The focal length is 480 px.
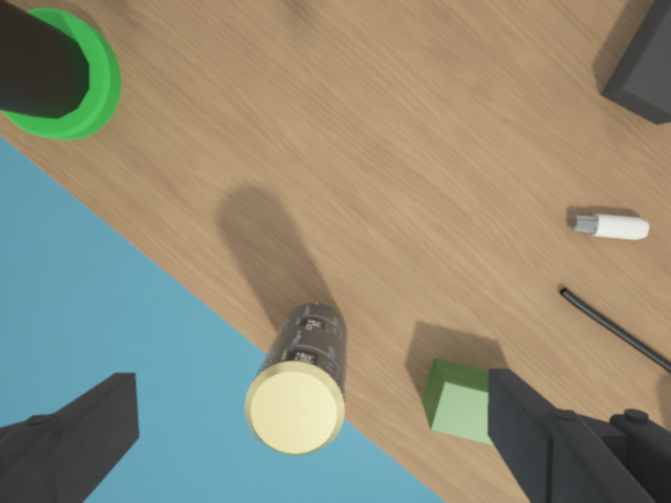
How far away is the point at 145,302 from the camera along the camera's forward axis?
4.505 feet

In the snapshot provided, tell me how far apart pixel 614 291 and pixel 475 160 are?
0.148 meters

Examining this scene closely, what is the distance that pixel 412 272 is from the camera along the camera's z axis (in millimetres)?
372

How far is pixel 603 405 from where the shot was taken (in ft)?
1.249

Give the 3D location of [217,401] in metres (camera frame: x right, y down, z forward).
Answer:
(-0.347, 0.442, 1.407)

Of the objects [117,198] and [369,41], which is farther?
[117,198]

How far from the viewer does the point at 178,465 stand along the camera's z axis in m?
1.440

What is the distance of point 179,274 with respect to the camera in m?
0.379

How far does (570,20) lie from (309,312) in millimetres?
281

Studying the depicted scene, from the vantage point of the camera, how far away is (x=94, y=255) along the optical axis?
136.0 centimetres

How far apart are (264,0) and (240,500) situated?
57.58 inches

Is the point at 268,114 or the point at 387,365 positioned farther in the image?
the point at 387,365

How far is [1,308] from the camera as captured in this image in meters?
1.393

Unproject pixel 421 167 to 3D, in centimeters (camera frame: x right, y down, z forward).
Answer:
(6.5, -6.4, 36.1)

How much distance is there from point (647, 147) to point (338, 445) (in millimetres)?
1262

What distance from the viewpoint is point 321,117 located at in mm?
359
